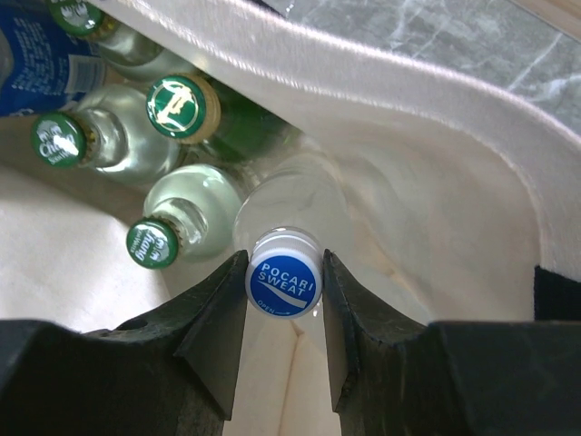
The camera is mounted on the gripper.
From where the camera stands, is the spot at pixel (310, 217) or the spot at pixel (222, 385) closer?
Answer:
the spot at pixel (222, 385)
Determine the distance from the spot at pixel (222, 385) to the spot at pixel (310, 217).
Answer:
103 millimetres
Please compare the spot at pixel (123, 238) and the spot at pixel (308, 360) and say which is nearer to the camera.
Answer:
the spot at pixel (123, 238)
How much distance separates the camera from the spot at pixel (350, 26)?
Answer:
301 millimetres
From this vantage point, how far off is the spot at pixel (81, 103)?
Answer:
191 millimetres
